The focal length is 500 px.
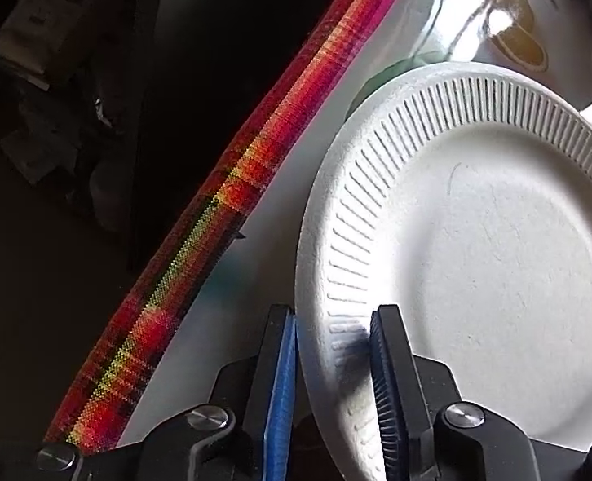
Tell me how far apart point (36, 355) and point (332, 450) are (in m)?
0.670

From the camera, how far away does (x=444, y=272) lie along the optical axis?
14.9cm

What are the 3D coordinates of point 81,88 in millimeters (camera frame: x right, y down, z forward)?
(-197, -134, 413)

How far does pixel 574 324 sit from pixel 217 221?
0.428ft

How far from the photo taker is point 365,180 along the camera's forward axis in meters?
0.138

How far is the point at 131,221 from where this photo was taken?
534 mm

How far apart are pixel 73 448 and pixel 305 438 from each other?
0.236 feet

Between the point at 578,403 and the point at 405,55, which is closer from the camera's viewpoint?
the point at 578,403

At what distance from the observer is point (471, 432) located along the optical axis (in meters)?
0.073

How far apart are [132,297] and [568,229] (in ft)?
0.516

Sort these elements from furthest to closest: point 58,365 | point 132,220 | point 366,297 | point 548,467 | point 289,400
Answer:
point 58,365 → point 132,220 → point 366,297 → point 289,400 → point 548,467

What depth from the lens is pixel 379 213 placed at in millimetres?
140

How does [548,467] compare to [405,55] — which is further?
[405,55]

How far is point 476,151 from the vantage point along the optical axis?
0.543 feet

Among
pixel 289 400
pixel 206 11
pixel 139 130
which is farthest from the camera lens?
pixel 139 130

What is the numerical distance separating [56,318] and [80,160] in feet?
0.765

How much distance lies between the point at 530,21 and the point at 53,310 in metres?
0.696

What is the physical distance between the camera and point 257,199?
0.148 metres

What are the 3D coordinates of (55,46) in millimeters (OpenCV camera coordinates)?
(-209, -161, 372)

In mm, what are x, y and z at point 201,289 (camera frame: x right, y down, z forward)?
(-26, 14, 134)

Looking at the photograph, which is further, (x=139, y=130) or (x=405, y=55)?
(x=139, y=130)

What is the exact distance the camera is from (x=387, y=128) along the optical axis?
5.64 inches

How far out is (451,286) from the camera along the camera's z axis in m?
0.148
